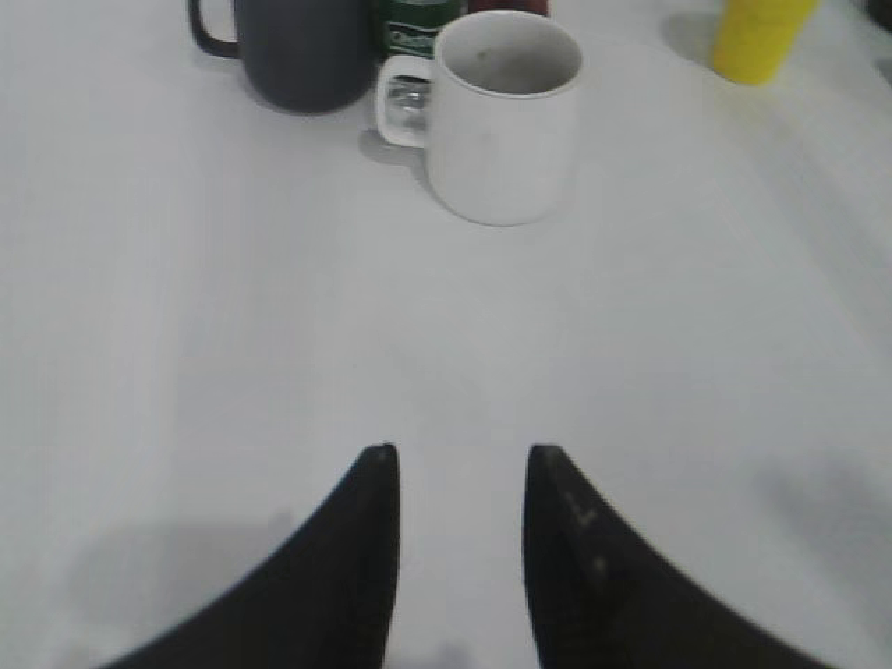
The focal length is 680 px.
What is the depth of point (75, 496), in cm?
29.0
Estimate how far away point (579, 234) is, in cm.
39.6
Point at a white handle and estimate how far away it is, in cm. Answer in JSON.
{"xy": [400, 66], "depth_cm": 37.5}
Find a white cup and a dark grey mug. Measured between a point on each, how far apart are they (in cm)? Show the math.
White cup: at (503, 73), depth ≈ 41.2 cm
Dark grey mug: at (304, 52), depth ≈ 42.2 cm
Gap in the image plane ≈ 12.2 cm
Depth gap = 42.2 - 41.2 = 1.0 cm
Straight-line distance = √(gap in the image plane² + depth gap²) = √(12.2² + 1.0²) = 12.2 cm
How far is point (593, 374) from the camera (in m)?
0.34
